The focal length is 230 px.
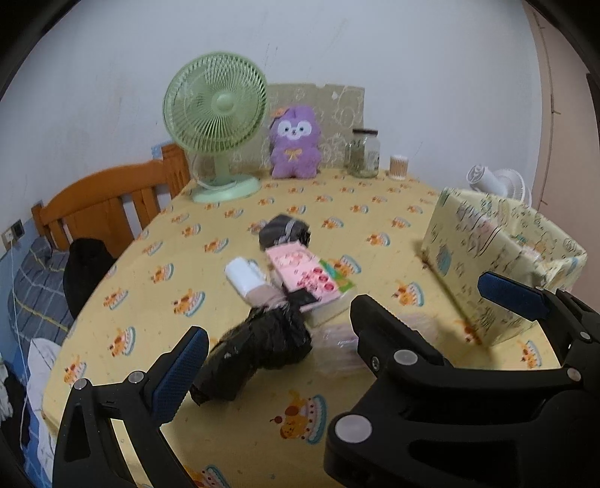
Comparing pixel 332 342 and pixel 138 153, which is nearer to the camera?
pixel 332 342

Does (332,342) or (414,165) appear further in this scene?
(414,165)

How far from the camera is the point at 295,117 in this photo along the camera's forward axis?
0.548m

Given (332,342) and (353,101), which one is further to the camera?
(353,101)

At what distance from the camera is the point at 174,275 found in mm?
262

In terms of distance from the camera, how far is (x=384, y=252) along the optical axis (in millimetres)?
292

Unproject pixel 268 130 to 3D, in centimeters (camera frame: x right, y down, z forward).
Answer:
(-10.0, -39.0, 60.1)

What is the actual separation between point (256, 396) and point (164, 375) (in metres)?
0.095

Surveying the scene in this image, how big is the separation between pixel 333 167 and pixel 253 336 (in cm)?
65.9

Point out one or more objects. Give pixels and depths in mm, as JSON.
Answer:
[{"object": "pale green desk fan", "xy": [218, 116], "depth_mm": 334}, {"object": "yellow patterned fabric box", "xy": [499, 263], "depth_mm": 140}, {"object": "purple plush animal", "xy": [295, 143], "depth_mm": 540}]

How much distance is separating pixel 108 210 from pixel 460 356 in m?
1.011

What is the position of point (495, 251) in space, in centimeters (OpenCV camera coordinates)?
(16.2, -0.9, 14.3)

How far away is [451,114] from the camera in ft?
1.911

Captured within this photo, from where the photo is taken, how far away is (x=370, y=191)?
1.640ft

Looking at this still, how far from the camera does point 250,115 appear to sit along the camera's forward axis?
0.384m

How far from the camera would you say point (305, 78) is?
51.6 cm

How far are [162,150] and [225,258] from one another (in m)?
0.534

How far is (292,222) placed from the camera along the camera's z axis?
0.910 feet
